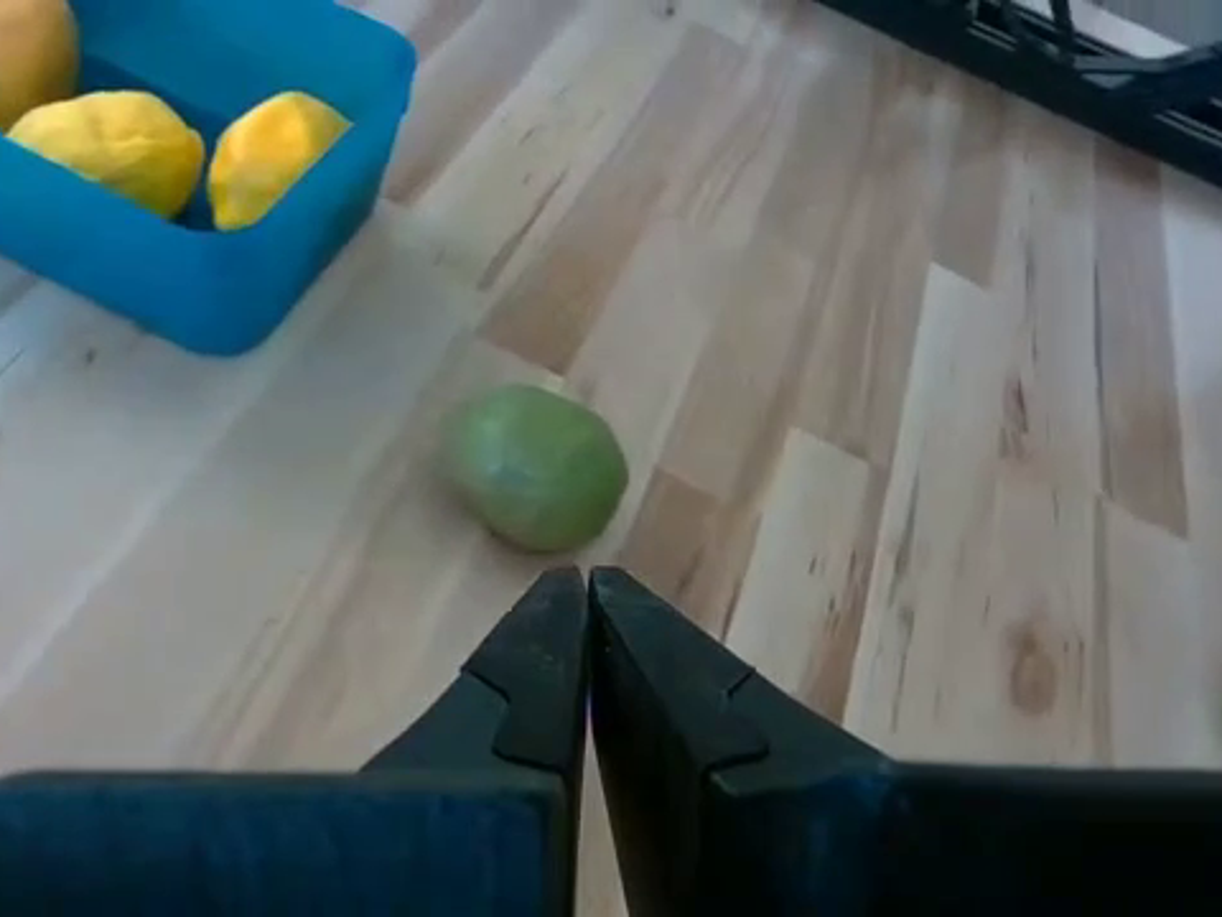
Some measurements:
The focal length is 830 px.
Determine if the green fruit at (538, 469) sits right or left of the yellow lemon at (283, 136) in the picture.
right
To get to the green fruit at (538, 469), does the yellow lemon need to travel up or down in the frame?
down
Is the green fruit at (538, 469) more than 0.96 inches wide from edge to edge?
Yes.
